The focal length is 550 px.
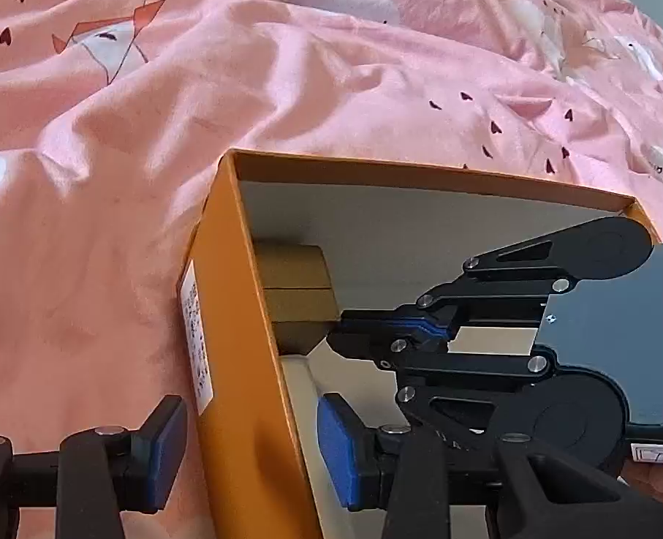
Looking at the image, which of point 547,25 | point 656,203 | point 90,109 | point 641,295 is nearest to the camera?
point 641,295

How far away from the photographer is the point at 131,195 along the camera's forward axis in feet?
0.962

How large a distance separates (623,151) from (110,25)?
0.530 meters

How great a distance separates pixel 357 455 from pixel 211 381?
0.130 m

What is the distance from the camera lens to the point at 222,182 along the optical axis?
8.06 inches

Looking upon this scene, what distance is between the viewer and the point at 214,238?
21.8cm

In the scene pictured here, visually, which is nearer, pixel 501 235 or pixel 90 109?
pixel 90 109

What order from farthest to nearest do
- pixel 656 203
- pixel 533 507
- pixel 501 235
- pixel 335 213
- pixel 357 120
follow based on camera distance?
pixel 656 203 → pixel 357 120 → pixel 501 235 → pixel 335 213 → pixel 533 507

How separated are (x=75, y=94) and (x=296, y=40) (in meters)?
0.192

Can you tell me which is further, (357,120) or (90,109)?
(357,120)

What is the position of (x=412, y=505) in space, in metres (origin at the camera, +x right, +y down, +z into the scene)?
(0.013, 0.036, 0.077)

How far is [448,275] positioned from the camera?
1.180 ft

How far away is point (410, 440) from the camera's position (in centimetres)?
10.0

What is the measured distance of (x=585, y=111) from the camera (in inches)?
21.02

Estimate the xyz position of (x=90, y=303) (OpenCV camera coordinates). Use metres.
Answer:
(-0.121, 0.017, 0.256)

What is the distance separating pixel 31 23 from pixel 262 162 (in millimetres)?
263

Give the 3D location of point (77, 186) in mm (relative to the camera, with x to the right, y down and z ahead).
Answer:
(-130, -44, 259)

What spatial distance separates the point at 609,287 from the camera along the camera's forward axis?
0.612ft

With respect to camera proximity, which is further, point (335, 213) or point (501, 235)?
point (501, 235)

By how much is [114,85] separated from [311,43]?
0.187 m

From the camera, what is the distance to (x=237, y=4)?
16.95 inches

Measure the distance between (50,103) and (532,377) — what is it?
12.15 inches

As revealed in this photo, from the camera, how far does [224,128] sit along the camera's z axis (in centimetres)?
33.6
